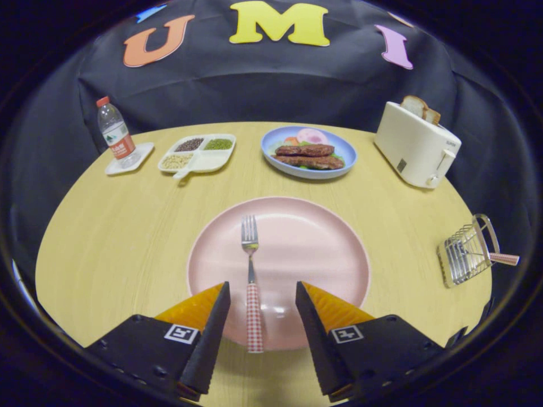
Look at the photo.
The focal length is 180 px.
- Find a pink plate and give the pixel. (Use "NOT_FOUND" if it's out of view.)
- x=320, y=249
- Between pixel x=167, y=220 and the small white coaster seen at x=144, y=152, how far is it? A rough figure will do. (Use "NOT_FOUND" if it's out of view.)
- 28 centimeters
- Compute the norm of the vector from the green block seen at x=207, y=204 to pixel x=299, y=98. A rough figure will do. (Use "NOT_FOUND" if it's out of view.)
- NOT_FOUND
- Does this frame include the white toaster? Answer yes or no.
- Yes
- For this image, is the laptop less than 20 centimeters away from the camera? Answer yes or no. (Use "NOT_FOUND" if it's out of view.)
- NOT_FOUND
